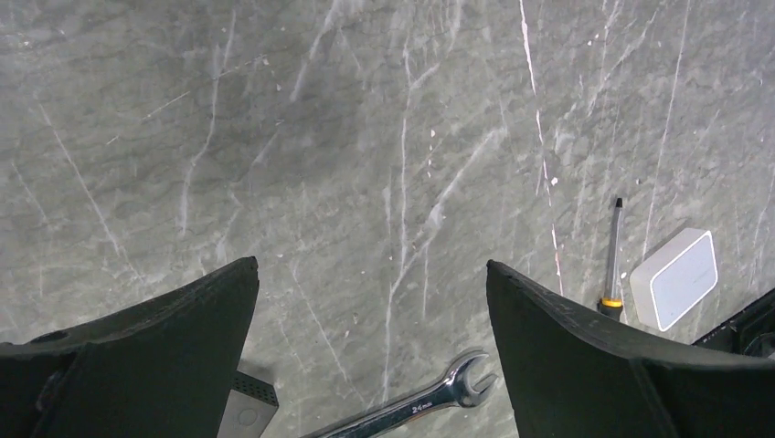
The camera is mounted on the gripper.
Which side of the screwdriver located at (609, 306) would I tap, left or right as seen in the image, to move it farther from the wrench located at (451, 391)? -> Left
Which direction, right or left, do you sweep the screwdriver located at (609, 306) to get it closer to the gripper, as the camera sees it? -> Left
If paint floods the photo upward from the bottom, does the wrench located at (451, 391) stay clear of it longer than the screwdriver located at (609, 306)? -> No
